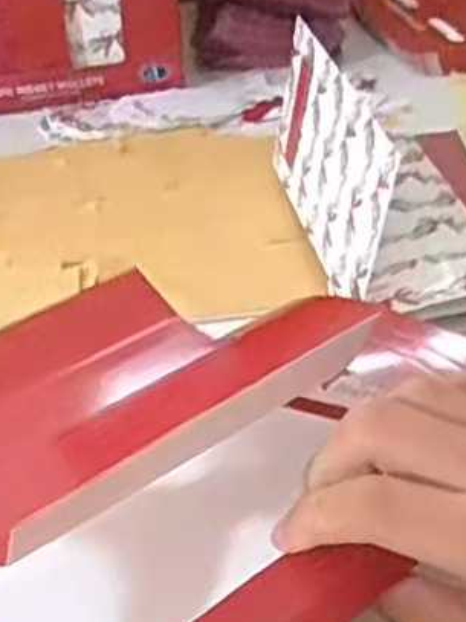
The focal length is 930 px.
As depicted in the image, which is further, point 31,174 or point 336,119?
point 31,174

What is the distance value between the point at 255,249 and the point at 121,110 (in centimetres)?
21.5

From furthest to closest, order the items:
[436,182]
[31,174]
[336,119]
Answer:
1. [31,174]
2. [436,182]
3. [336,119]

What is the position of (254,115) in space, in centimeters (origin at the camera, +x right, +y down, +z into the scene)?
(1.6, -13.5, 68.6)

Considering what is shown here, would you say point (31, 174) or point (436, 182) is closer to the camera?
point (436, 182)

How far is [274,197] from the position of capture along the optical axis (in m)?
0.559

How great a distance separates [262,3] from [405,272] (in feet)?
1.120

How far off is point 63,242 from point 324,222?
15.3cm

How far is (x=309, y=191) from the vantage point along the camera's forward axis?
0.514 metres

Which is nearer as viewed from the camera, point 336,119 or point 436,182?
point 336,119

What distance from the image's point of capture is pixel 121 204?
57.3 centimetres

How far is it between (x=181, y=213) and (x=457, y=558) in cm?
36.9

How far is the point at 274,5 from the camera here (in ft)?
2.399

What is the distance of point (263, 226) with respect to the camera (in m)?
0.539

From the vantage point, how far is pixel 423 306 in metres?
0.445

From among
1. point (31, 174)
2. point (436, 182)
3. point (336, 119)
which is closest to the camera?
point (336, 119)

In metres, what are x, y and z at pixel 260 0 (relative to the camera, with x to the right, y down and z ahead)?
(0.021, -0.224, 0.728)

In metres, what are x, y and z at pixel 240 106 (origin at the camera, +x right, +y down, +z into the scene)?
(0.006, -0.145, 0.705)

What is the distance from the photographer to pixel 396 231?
489 mm

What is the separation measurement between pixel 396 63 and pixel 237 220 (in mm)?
269

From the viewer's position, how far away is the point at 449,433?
23.9 centimetres

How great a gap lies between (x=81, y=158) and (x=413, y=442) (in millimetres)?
429

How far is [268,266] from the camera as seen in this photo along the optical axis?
51.1 cm
